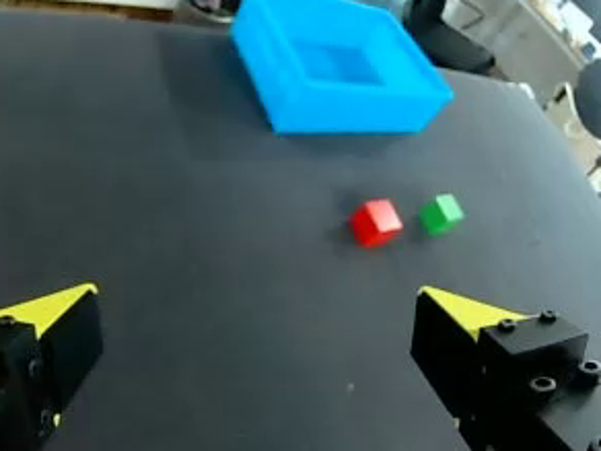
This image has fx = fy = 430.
1. How far is point (587, 73) from me, looking through this camera?
A. 70 cm B. 338 cm C. 154 cm D. 741 cm
C. 154 cm
2. How far is point (359, 375) from me, looking through this camera?
A. 15 cm B. 22 cm C. 47 cm D. 32 cm
D. 32 cm
3. How far is point (258, 347) from me, looking through this camera?
A. 53 cm B. 29 cm
B. 29 cm
4. How far is point (223, 285) from me, looking through this camera?
A. 31 cm B. 43 cm
A. 31 cm
5. How far is point (525, 36) from me, looking through this camera?
A. 422 cm B. 256 cm
B. 256 cm
6. How far is point (50, 97) from me, looking through this camera?
A. 62 cm B. 44 cm C. 31 cm D. 89 cm
C. 31 cm
7. How far from the camera would you say point (567, 36) is?
A. 208 cm B. 664 cm C. 116 cm D. 371 cm
A. 208 cm
8. Length of the straight line joining point (525, 36) and point (587, 73)?
A. 125 cm B. 232 cm
A. 125 cm
